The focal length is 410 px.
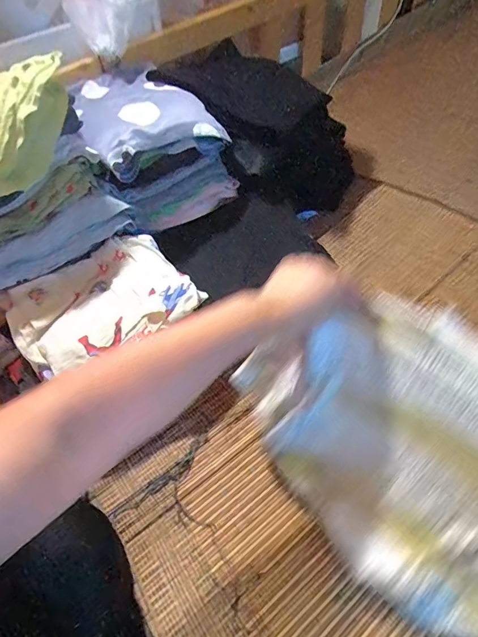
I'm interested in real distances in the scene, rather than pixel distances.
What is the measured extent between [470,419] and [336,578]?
23.0 cm

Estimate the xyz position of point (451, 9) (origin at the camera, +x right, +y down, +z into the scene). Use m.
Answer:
(0.562, -0.818, 1.089)

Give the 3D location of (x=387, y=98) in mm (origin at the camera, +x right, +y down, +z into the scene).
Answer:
(354, -527, 984)

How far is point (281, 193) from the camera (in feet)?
2.460

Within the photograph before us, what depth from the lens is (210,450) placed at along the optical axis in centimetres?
54.5

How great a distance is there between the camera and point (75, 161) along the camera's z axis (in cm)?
52.2

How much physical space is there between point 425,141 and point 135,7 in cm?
65.2

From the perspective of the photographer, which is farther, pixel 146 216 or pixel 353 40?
pixel 353 40

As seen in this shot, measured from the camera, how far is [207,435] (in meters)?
0.555

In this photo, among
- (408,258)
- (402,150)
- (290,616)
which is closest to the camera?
(290,616)

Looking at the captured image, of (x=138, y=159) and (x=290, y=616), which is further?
(x=138, y=159)

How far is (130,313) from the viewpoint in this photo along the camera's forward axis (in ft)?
1.675

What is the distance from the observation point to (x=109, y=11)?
0.642m

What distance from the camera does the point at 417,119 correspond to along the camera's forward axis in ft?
3.146

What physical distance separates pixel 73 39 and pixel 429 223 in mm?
676

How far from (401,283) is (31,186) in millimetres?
557

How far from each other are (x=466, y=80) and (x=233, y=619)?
3.882 feet

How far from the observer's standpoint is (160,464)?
20.87 inches

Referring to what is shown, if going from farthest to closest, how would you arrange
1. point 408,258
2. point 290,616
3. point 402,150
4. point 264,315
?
point 402,150, point 408,258, point 290,616, point 264,315

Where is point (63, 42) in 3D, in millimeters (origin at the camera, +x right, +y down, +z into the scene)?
(-280, -443, 659)

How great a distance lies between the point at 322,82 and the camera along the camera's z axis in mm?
1019

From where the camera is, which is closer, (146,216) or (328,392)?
(328,392)

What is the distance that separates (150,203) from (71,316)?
0.730 ft
